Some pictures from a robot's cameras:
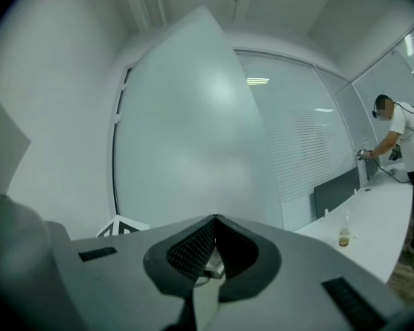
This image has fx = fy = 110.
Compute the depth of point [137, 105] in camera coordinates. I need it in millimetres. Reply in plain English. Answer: Maybe 711 millimetres.
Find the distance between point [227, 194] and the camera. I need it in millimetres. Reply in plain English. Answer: Its depth is about 624 millimetres.
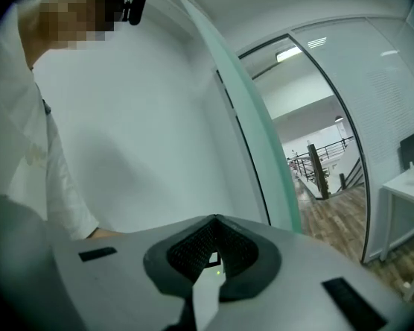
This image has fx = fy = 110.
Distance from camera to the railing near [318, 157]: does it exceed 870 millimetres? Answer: yes
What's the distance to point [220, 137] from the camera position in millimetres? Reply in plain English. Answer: That's 998 millimetres.
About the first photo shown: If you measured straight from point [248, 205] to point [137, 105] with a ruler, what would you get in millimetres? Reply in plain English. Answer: 1015 millimetres
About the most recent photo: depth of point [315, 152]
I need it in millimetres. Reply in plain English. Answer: Maybe 1592 millimetres.
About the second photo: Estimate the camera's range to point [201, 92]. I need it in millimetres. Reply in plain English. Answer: About 1089 millimetres.
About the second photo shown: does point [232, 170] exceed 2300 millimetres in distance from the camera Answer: no
